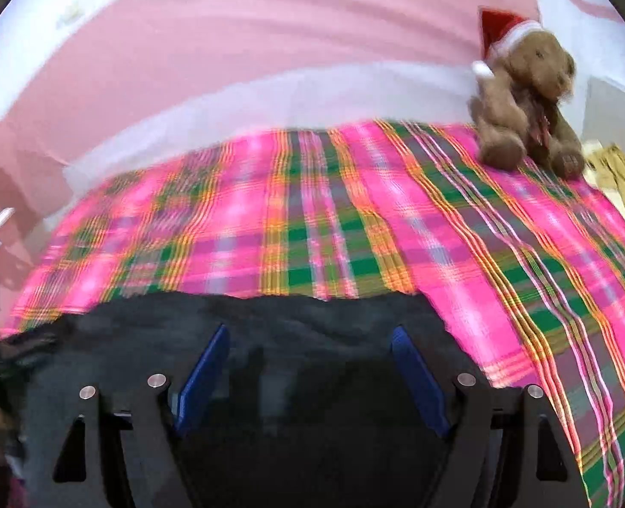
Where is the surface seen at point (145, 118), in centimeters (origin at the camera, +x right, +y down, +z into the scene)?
(-48.4, -39.8, 58.0)

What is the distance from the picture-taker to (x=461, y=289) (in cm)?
25.3

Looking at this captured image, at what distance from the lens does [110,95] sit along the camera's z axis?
506mm

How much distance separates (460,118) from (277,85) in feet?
1.696

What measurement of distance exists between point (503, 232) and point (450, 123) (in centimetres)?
47.3

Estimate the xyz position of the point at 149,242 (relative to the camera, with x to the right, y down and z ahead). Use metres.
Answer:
(-0.286, -0.022, 0.399)

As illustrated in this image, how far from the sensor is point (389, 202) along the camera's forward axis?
38.9 centimetres

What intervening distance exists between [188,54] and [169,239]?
507 mm

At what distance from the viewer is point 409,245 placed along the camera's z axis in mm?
310

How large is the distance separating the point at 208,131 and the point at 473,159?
67.0 cm

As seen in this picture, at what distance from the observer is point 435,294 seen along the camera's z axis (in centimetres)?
25.2

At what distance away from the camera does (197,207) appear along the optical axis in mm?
449

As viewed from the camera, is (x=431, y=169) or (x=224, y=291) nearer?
(x=224, y=291)

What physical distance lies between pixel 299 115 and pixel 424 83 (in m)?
0.351

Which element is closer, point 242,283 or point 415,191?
point 242,283

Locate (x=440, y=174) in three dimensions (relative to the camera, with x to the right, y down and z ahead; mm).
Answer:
(241, -150, 439)

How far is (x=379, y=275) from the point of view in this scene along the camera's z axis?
0.929 ft

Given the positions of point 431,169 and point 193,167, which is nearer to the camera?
point 431,169

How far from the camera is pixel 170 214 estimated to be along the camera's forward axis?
45.0 centimetres

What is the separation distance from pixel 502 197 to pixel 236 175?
0.510 metres

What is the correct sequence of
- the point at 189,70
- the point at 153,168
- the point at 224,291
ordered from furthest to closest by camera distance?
the point at 153,168, the point at 189,70, the point at 224,291

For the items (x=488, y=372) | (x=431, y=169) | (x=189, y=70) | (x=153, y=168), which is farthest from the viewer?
(x=153, y=168)

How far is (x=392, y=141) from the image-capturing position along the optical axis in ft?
1.778
